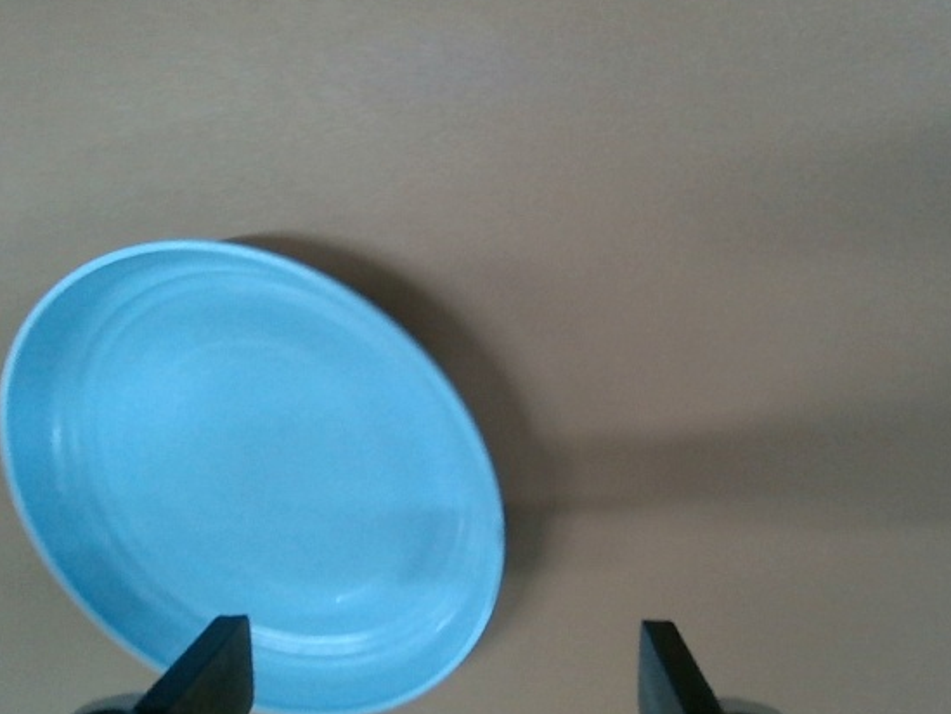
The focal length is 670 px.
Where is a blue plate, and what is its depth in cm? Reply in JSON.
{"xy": [227, 441], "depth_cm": 26.1}
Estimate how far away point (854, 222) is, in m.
0.198
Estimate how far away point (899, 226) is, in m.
0.196
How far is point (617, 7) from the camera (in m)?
0.189
